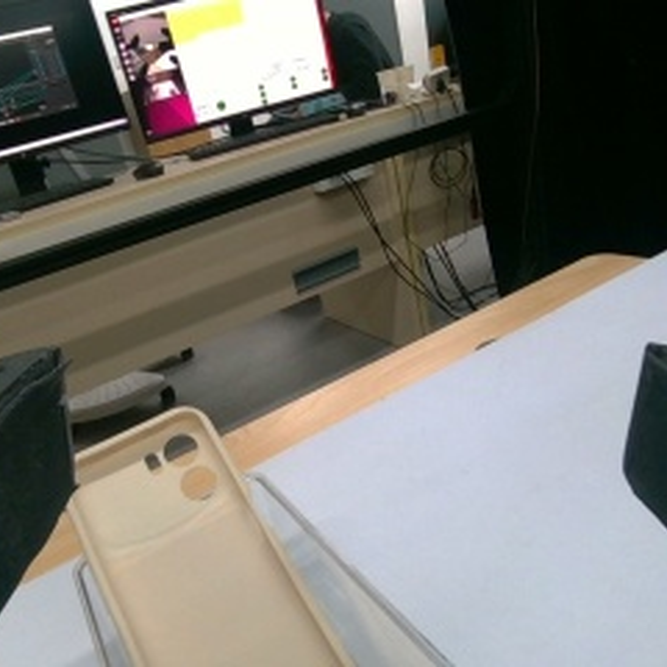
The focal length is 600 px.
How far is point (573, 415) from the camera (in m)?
0.413
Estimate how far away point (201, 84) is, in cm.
173.5
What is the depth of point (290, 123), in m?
1.819
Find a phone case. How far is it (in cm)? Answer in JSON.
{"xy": [198, 571], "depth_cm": 28.0}
